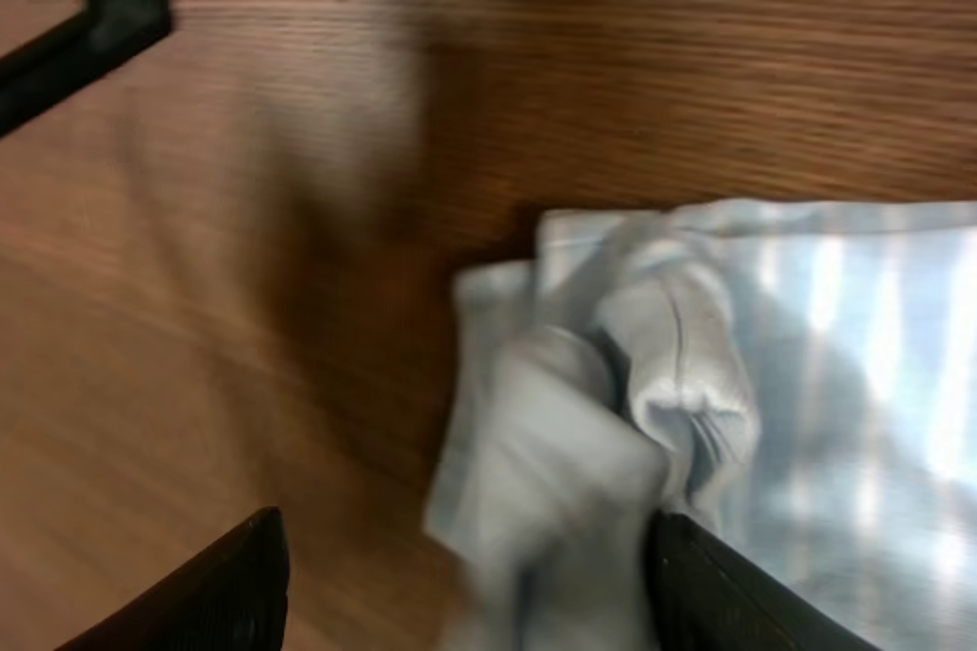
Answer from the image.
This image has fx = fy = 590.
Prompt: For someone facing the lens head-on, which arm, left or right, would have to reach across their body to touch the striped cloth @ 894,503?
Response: right

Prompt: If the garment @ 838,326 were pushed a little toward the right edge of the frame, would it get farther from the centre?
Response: yes

